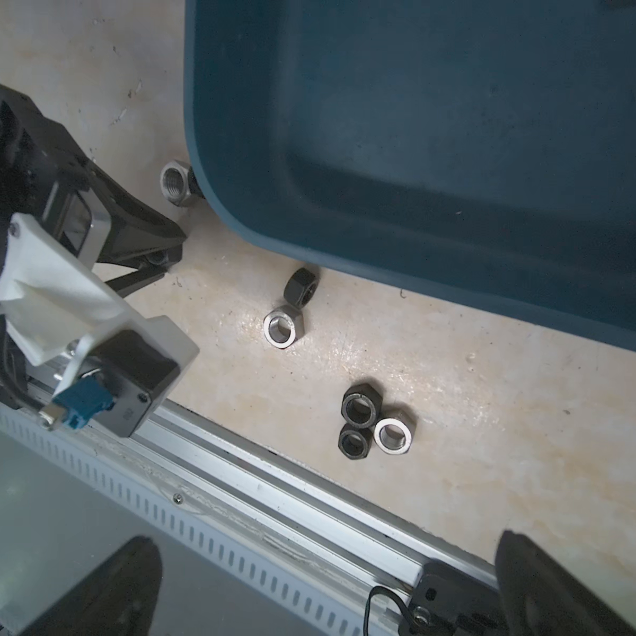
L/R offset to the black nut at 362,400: 0.020 metres to the right.
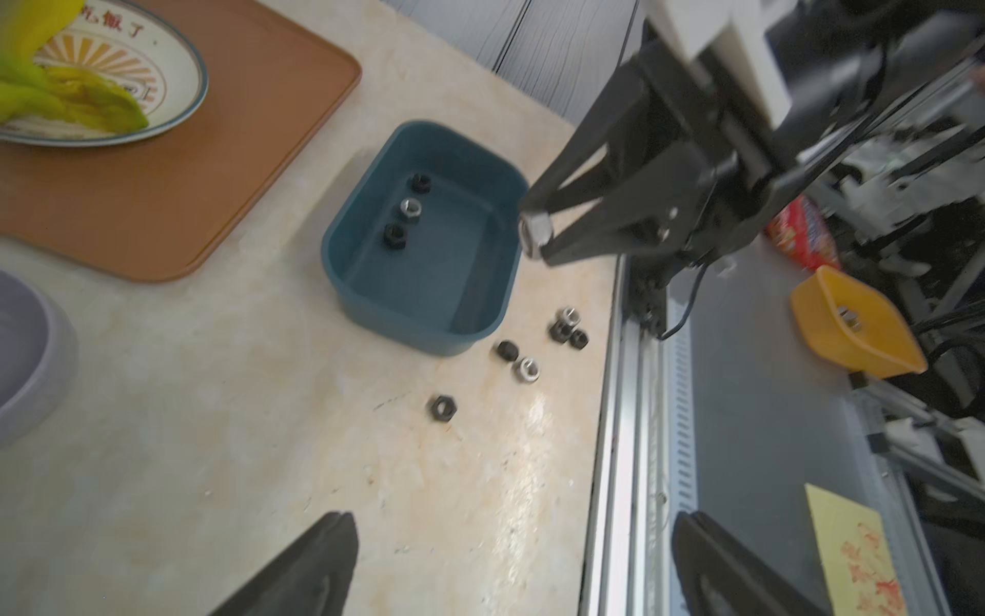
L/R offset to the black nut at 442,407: 0.057 metres to the left.
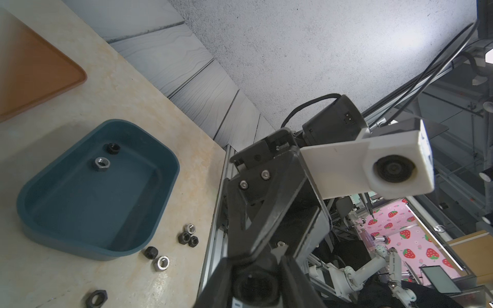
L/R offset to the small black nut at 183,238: 0.160 metres to the left.
